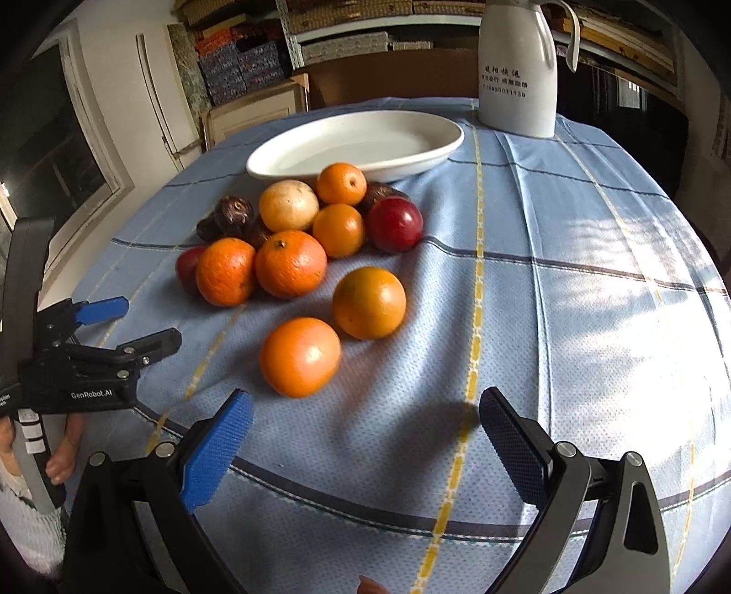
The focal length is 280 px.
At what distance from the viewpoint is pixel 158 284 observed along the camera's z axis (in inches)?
8.90

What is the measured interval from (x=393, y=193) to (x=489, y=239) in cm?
8.5

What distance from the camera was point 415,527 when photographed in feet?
0.289

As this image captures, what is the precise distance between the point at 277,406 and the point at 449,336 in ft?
0.319

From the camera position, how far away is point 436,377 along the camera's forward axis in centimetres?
13.1

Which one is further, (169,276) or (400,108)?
(400,108)

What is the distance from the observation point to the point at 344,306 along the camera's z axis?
0.137 metres

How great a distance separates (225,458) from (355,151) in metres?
0.349

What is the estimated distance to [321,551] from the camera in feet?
0.278

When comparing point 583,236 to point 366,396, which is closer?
point 366,396

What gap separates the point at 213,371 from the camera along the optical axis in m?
0.152

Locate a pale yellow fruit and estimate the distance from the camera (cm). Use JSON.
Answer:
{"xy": [289, 205], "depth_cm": 17.3}

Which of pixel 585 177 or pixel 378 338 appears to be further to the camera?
pixel 585 177

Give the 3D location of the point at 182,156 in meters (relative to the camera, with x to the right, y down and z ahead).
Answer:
(-1.007, -0.843, 1.113)

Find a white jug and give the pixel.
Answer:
(518,68)

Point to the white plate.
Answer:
(438, 141)

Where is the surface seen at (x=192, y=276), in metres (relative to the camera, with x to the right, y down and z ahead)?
(-0.127, -0.025, 0.175)

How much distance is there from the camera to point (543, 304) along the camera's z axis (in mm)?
147

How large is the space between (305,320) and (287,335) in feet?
0.042

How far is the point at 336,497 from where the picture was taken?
101 millimetres

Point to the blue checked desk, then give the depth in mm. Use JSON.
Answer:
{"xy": [570, 238], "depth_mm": 179}
